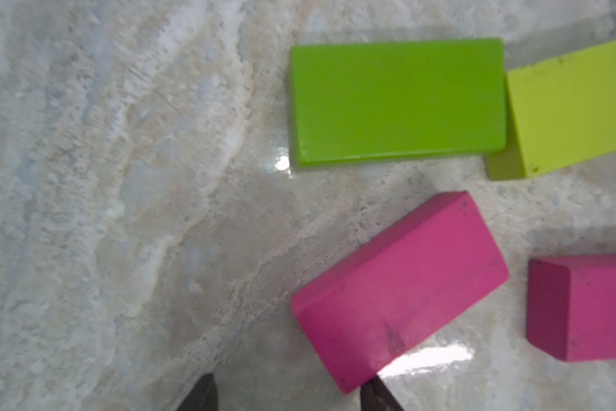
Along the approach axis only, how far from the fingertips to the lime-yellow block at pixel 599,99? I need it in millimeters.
30mm.

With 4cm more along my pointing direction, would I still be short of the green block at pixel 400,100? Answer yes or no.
No.

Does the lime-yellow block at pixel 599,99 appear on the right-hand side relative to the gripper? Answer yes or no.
Yes.

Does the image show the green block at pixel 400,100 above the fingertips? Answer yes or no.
Yes.

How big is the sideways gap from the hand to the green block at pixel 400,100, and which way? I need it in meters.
0.030m to the right.

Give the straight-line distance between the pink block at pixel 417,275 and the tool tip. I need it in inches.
2.0in.

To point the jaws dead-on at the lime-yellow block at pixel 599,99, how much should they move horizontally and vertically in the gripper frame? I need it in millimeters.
90mm to the right, 77mm up.

